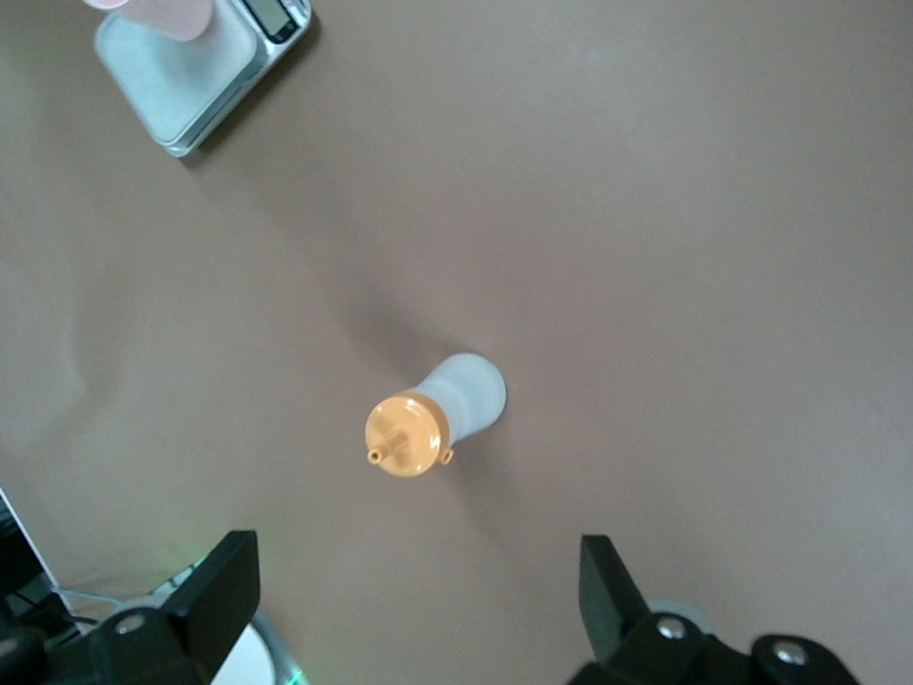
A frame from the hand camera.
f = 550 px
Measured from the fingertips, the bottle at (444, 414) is 206 mm away.
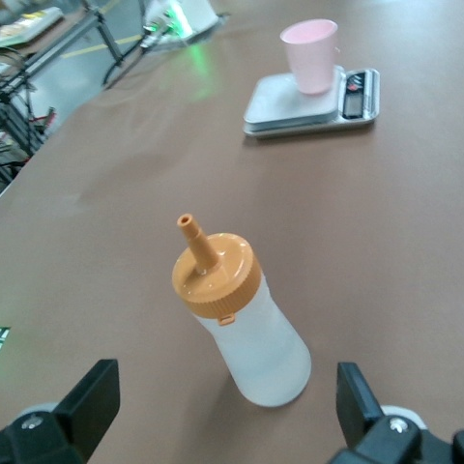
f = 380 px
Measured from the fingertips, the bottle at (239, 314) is 62 mm away.
